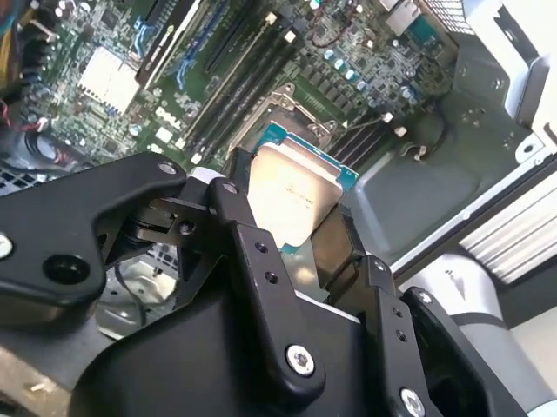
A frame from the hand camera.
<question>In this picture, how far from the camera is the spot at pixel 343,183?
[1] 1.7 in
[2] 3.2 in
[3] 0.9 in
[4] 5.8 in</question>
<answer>4</answer>
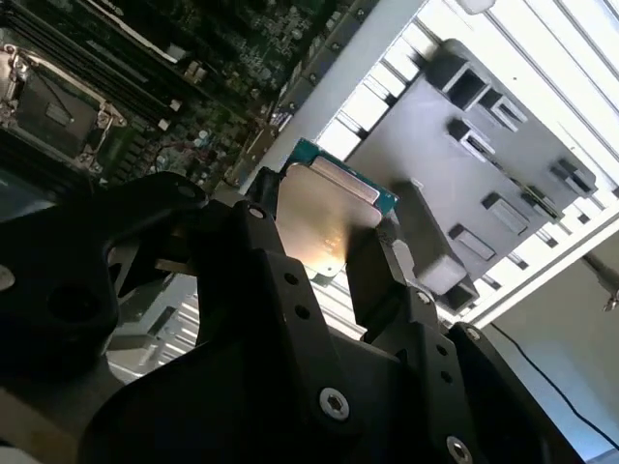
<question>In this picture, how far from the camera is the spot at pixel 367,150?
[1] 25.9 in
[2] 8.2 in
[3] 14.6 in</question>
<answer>3</answer>
